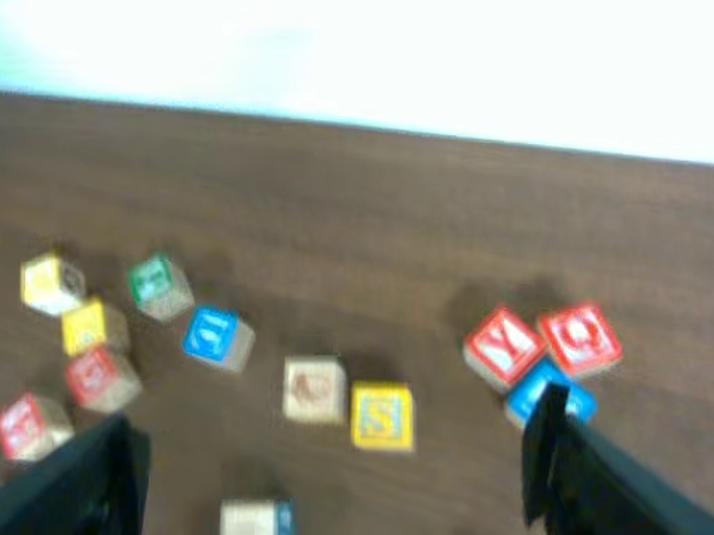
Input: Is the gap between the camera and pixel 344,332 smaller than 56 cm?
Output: yes
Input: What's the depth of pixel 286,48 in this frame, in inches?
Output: 12.9 in
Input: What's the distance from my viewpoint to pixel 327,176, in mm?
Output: 370 mm
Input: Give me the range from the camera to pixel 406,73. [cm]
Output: 32.1 cm
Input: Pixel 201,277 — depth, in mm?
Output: 353 mm
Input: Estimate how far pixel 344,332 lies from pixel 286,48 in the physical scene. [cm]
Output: 19.7 cm
